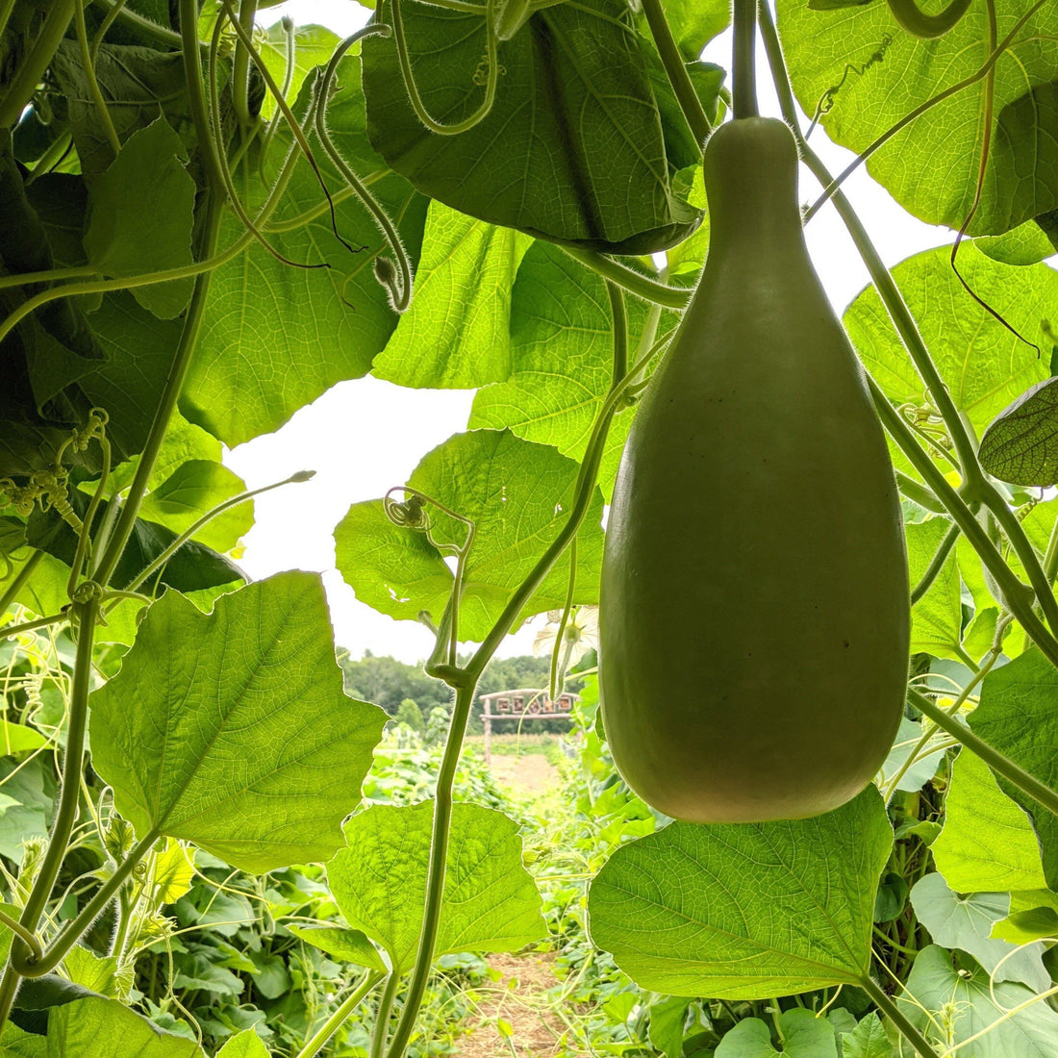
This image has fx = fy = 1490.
Q: Quick one: is the vine stem near (84,914) under 0.02 metres wide?
A: Yes
Q: Need depth of the small leaf near (744,905) from the camera.
A: 0.971 metres
Q: How long is the vine stem near (84,914) please?
A: 0.103 metres
Q: What would a ruler say the small leaf near (744,905) is, lengthwise?
A: 0.189 metres
Q: What's the distance from my viewpoint to the vine stem near (84,914)?
A: 0.784 metres
